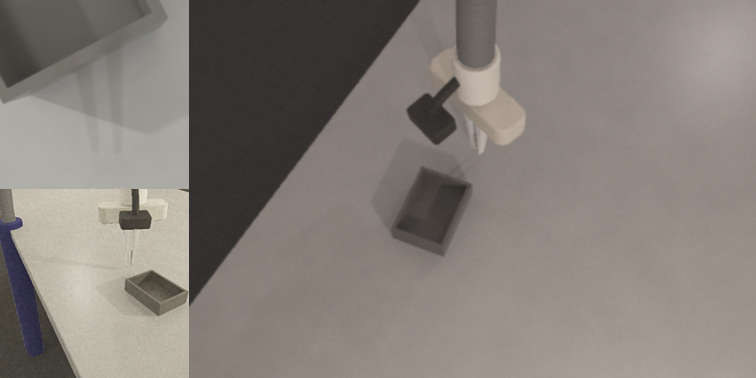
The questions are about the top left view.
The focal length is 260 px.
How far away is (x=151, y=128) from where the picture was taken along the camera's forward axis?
13.6 centimetres

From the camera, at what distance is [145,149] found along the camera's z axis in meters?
0.138

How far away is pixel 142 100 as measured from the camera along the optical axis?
13.5 centimetres

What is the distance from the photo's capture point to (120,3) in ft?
0.421
